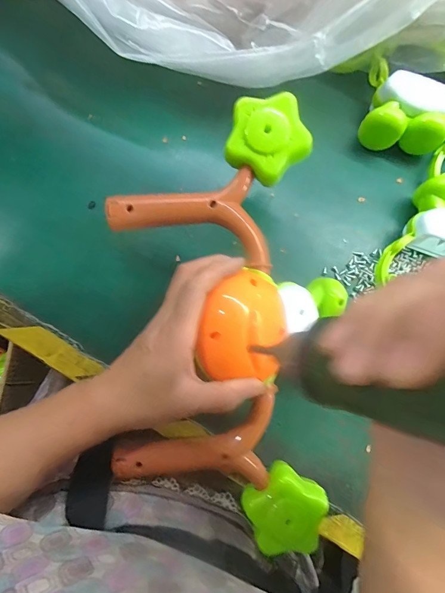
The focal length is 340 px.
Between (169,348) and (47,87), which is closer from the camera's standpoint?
(169,348)

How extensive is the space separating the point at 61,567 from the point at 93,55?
485mm

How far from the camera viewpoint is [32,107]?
1.307 feet

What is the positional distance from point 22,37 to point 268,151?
1.117ft

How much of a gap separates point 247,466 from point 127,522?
101 millimetres

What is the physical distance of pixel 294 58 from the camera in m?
0.312

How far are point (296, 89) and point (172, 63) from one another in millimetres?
148

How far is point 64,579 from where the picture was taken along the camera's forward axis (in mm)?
173

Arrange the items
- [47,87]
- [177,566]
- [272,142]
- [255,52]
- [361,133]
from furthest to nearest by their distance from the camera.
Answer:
[47,87] → [361,133] → [255,52] → [272,142] → [177,566]

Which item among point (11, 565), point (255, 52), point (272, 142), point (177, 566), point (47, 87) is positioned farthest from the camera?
point (47, 87)

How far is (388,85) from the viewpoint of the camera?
336 mm

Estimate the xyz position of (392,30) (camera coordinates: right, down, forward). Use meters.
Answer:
(0.142, -0.222, 0.287)

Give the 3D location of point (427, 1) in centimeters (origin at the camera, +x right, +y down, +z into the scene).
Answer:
(16.3, -23.5, 27.4)

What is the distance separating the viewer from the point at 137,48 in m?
0.316

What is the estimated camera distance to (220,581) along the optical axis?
0.201 metres

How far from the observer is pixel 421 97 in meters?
0.333

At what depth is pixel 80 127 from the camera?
16.04 inches

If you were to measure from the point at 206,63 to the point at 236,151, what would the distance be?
0.113 metres

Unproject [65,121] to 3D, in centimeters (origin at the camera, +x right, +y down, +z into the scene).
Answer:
(-18.4, -20.5, 40.4)

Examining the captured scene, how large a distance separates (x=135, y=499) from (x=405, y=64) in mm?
476

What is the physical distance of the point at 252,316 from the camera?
24.5cm

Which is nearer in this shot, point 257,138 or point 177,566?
point 177,566
